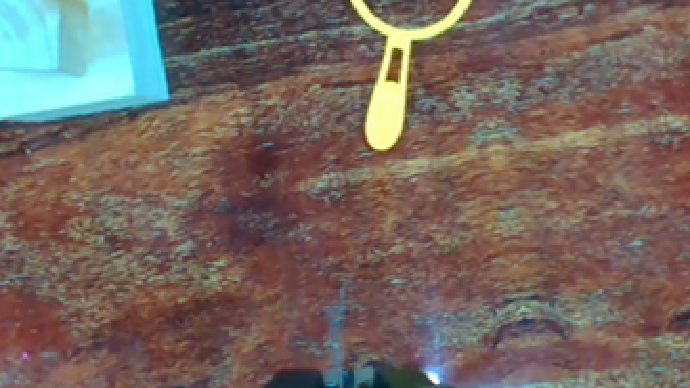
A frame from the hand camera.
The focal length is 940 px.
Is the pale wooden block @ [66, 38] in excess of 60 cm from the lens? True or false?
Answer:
False
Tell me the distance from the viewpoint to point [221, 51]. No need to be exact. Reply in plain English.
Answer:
The depth is 42 cm.
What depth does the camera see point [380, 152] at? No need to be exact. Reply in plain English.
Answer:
Point [380, 152] sits about 42 cm away.
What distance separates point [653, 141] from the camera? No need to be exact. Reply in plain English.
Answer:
The depth is 42 cm.
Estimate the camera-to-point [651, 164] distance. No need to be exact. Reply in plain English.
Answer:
The camera is 42 cm from point [651, 164].
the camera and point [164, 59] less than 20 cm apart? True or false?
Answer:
False
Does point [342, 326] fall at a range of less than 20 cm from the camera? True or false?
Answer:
False
